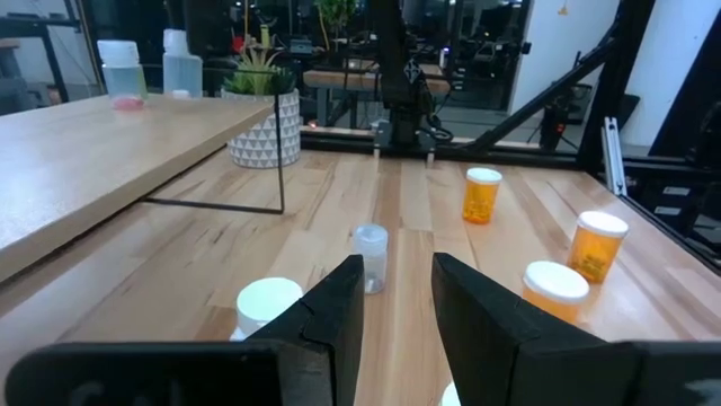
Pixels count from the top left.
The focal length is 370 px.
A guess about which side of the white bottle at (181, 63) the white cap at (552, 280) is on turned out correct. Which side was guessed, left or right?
Right.
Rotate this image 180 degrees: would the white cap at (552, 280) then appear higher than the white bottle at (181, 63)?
Yes.
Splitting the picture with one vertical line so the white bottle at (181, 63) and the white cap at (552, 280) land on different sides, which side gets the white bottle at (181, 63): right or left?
Left.
